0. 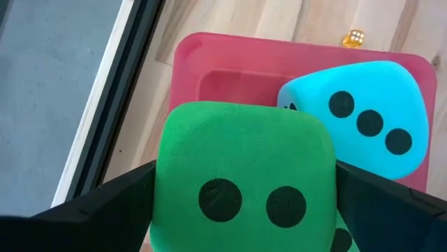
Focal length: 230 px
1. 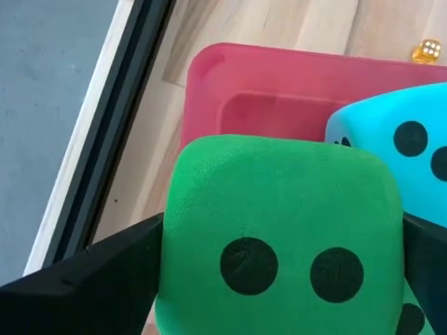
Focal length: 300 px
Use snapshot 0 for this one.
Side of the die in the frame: right.
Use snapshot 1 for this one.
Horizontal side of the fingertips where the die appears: right
